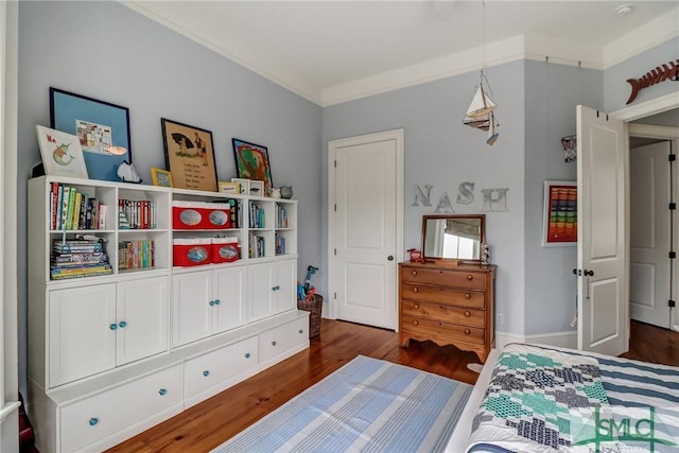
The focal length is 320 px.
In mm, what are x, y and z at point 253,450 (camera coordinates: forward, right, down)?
(1721, -470, 1218)

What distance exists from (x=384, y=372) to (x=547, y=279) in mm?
1819

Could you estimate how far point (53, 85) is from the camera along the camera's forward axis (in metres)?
1.95

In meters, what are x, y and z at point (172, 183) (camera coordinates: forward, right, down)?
(2.50, -1.32, -0.34)

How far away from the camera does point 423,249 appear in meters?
3.41

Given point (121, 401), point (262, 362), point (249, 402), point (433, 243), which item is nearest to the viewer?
point (121, 401)

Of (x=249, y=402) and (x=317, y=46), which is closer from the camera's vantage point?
(x=249, y=402)

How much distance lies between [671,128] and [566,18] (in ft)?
5.64

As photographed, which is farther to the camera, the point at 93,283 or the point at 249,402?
the point at 249,402

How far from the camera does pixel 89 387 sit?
1.72 metres

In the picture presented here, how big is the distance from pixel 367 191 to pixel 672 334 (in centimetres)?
382

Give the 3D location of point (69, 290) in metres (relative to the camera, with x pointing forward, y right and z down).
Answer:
(1.73, -1.48, 0.35)

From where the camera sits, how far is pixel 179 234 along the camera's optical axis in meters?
2.61

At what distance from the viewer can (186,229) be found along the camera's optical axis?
2350mm

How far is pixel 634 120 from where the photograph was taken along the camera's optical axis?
3.06 meters

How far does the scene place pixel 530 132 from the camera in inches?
118

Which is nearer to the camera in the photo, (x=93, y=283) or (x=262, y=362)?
(x=93, y=283)

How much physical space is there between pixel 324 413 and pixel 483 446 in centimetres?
127

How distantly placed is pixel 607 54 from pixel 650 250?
253 cm

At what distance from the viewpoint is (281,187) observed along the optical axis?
331cm

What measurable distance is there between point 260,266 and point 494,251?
2268mm

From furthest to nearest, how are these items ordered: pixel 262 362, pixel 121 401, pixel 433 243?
pixel 433 243
pixel 262 362
pixel 121 401

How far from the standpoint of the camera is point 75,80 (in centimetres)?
204
